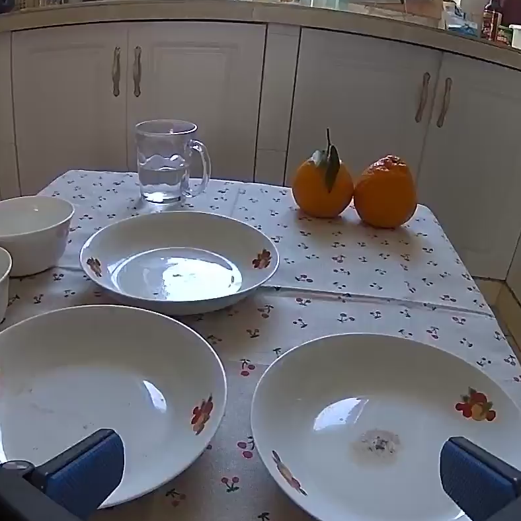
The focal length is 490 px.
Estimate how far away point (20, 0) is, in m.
1.170
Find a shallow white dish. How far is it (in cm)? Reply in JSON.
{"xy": [173, 262], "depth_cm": 48.3}
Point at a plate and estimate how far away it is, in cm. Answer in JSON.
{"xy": [353, 417], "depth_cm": 33.4}
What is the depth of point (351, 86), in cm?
121.1
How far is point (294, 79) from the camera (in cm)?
120.7
